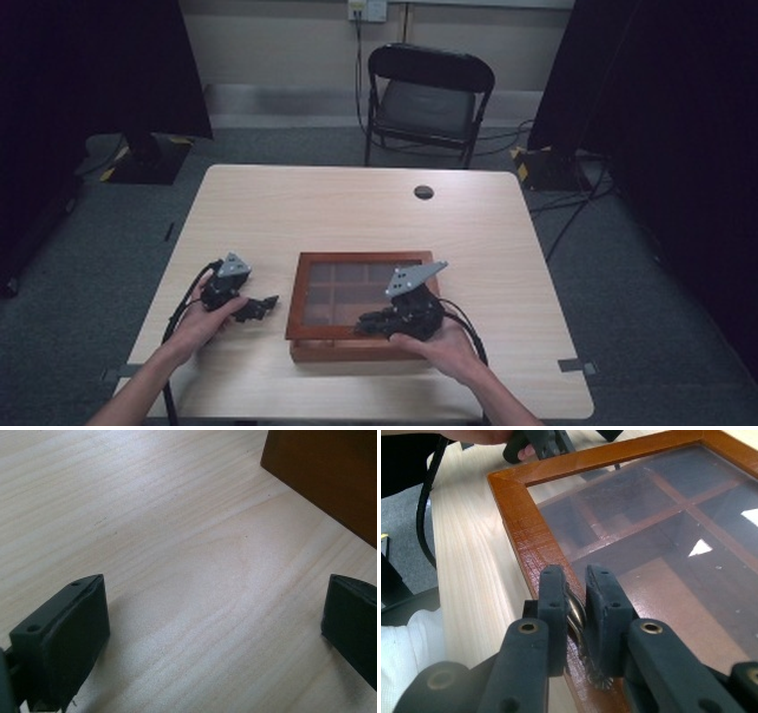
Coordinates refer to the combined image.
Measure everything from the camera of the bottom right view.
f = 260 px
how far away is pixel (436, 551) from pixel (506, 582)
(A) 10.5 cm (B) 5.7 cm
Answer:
(A) 10.5 cm
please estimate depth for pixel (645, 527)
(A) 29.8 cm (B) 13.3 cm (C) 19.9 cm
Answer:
(C) 19.9 cm
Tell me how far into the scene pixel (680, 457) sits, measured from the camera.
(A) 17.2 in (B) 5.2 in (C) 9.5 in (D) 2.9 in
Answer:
(C) 9.5 in
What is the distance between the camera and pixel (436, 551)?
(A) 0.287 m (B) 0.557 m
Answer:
(A) 0.287 m
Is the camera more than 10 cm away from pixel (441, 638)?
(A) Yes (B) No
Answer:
(A) Yes
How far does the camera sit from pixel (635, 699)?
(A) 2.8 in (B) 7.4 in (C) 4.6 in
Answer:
(A) 2.8 in
